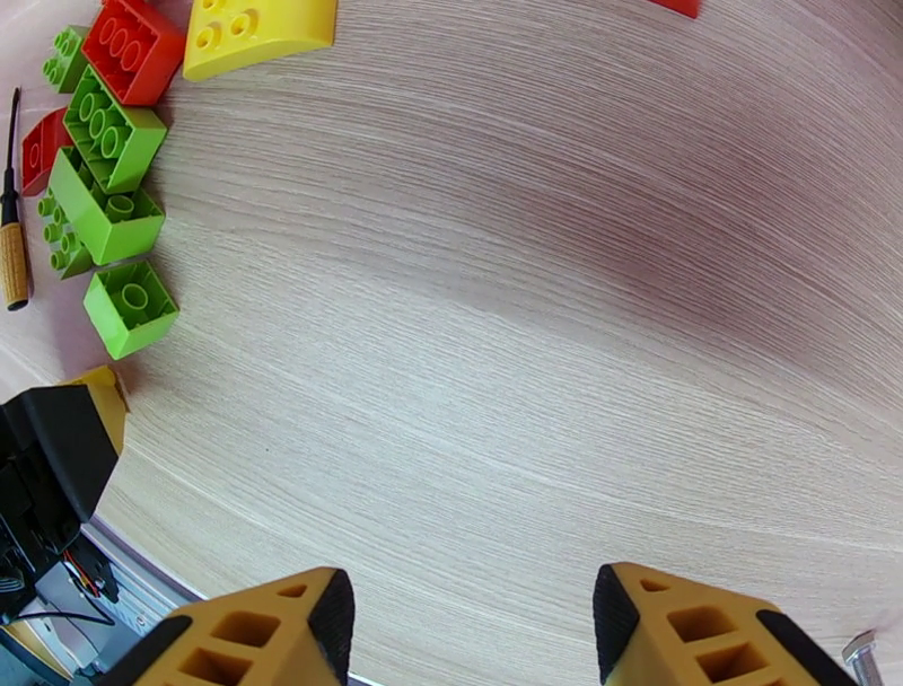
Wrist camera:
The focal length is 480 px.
Relative to where the gripper currently aims, the red lego seen at column 133, row 46 lies 13.3 cm left and 14.0 cm up.
Relative to where the gripper currently aims, the green lego seen at column 130, row 308 lies 13.3 cm left and 3.3 cm up.
Ignoring sideways offset, the red lego seen at column 133, row 46 is ahead of the fingertips along the gripper's axis by 10.1 cm.
In the pointing direction, the distance still to close between the jaws and the green lego seen at column 130, row 308 is 8.4 cm.
